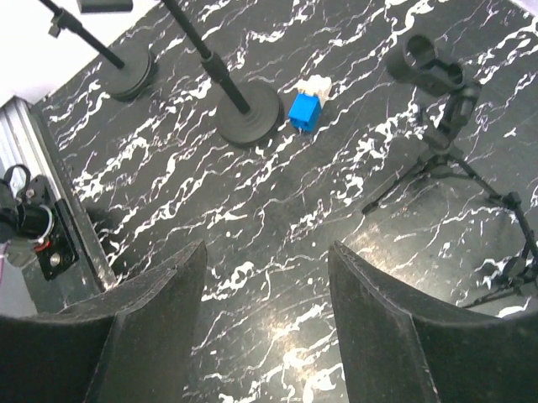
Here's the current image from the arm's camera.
Which direction should the gripper move sideways to line up with the small blue block at x=305, y=111?
right

From the camera's view, does the black metal stand at x=249, y=117 sit left or right of the gripper?
left

Does the gripper undershoot the small blue block at x=305, y=111 with its fingertips when it advances 700mm in its pointing direction?
no

